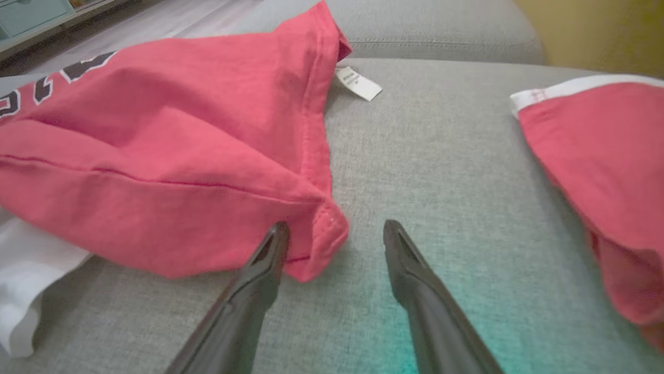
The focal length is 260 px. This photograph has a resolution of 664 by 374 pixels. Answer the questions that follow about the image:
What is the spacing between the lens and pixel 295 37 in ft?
0.610

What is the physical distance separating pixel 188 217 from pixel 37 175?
62mm

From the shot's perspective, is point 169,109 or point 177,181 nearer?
point 177,181

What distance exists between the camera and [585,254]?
10.8 centimetres

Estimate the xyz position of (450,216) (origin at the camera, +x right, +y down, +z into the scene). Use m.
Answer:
(0.056, 0.014, 0.124)

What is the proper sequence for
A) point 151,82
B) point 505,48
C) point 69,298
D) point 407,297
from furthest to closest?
point 505,48, point 151,82, point 69,298, point 407,297

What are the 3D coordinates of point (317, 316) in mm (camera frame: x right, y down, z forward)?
(-5, 50, 97)

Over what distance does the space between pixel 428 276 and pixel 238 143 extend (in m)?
0.087

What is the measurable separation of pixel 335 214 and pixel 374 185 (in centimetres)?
4.9

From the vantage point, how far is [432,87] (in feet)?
0.715

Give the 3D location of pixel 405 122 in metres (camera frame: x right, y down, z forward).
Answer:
(0.049, -0.043, 0.178)

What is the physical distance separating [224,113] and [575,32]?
50.6 cm

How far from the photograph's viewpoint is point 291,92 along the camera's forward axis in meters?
0.163

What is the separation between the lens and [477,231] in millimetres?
118

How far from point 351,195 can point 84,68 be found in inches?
7.09

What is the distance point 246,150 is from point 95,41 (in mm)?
2442

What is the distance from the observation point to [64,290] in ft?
0.356

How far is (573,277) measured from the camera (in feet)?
0.332

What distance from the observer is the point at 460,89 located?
0.700ft

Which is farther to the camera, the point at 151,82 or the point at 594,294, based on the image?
the point at 151,82

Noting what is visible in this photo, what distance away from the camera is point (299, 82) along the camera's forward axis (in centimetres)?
17.1

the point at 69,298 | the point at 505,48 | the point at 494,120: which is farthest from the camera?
the point at 505,48

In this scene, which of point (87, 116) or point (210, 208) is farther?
point (87, 116)
